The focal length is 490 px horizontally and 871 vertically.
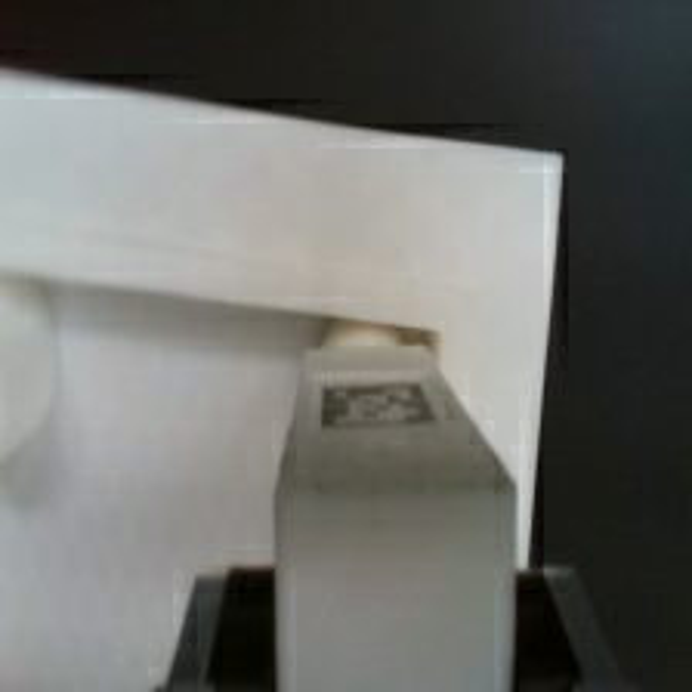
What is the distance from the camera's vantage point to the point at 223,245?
0.401 ft

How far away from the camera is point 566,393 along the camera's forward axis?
0.506ft

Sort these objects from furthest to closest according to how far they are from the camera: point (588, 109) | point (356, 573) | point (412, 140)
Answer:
point (588, 109), point (412, 140), point (356, 573)

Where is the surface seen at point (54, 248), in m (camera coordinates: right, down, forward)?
(-0.074, -0.013, 0.123)

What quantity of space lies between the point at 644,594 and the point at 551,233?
0.09 m

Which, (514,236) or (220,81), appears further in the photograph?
(220,81)

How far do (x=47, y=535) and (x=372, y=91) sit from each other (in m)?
0.13

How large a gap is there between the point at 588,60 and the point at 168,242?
12.0 centimetres

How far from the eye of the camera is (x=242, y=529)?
160 millimetres

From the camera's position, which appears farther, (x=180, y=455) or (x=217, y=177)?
(x=180, y=455)

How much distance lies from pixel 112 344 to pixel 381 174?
91 mm

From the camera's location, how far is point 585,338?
152 mm

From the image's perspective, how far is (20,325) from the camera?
0.14 meters

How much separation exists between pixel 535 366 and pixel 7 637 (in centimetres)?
18.0

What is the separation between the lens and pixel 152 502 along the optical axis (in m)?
0.16

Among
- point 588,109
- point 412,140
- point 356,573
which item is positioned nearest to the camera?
point 356,573

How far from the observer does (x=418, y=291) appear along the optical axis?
12.3 cm

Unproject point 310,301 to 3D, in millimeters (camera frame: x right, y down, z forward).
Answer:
(-10, -6, 124)

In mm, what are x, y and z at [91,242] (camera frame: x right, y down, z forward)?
(-65, -14, 122)

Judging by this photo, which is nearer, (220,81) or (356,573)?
(356,573)

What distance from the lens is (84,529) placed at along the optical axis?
16.2cm

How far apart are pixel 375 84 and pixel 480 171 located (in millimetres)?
39

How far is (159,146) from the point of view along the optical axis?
11.9 centimetres
